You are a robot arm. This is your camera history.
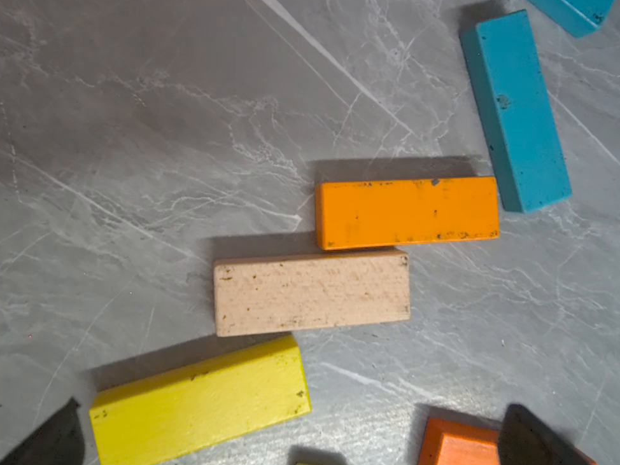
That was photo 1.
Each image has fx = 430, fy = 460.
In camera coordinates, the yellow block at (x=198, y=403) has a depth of eighteen centimetres.
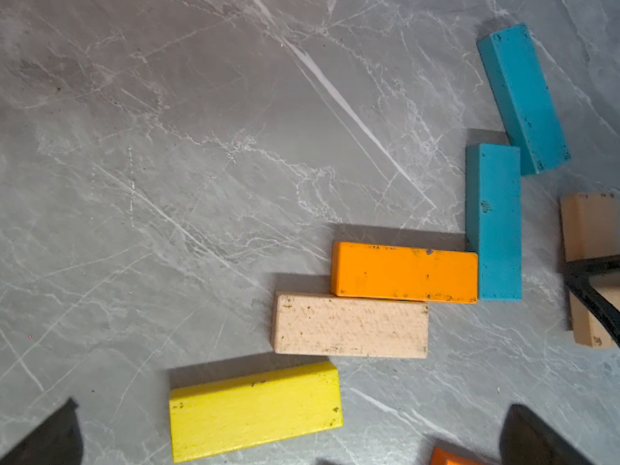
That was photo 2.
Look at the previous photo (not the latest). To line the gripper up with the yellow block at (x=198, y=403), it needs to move four centimetres left.
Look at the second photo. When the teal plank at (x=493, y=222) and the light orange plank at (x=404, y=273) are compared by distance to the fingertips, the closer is the light orange plank.
